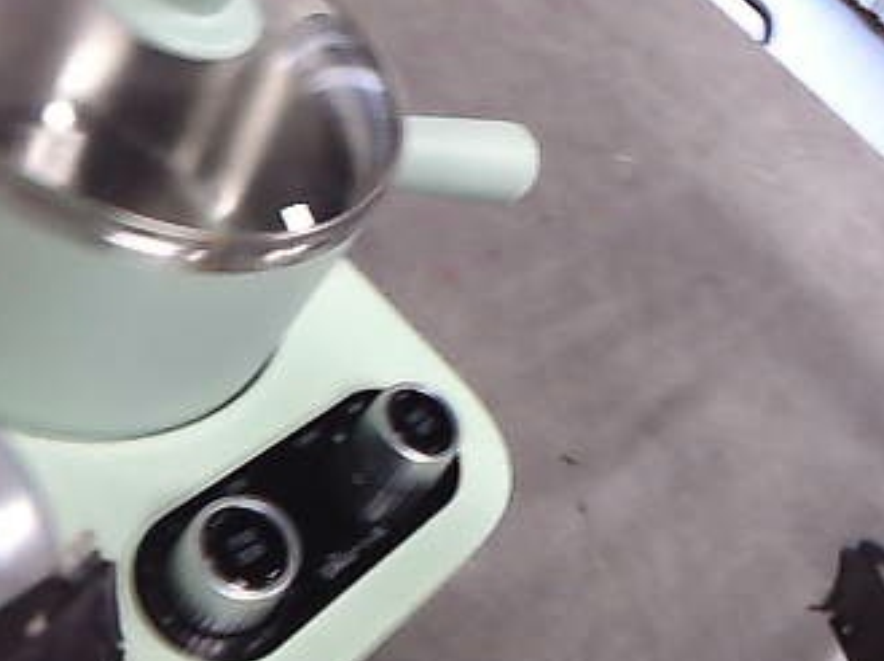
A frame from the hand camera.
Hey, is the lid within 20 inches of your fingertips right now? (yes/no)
yes

